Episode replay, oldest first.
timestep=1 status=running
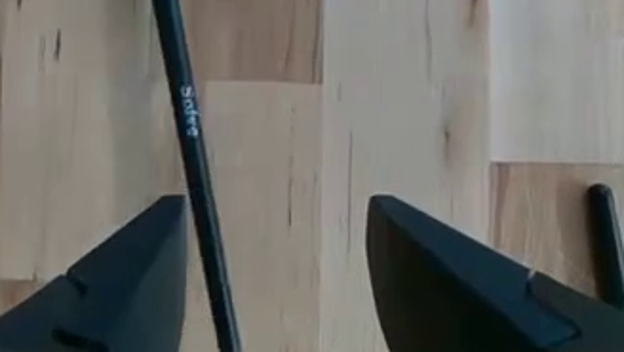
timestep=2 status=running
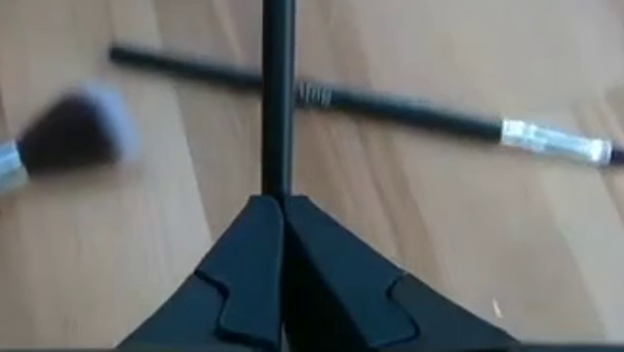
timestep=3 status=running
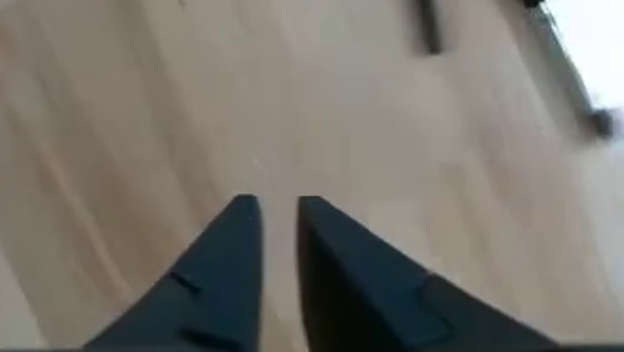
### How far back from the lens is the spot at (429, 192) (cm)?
The spot at (429, 192) sits about 18.8 centimeters away.

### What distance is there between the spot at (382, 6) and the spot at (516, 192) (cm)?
~7.2 centimeters

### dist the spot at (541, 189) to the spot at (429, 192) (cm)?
About 4.2 centimeters apart.

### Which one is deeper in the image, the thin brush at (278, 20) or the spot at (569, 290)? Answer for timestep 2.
I'd go with the spot at (569, 290).

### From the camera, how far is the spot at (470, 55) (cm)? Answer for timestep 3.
It's 19.5 centimeters away.

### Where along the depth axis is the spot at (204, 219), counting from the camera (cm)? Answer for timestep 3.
Its depth is about 15.7 centimeters.

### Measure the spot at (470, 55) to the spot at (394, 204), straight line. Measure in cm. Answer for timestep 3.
~5.3 centimeters

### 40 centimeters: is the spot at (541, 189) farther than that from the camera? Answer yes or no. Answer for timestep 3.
No.

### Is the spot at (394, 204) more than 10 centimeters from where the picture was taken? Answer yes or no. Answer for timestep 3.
Yes.

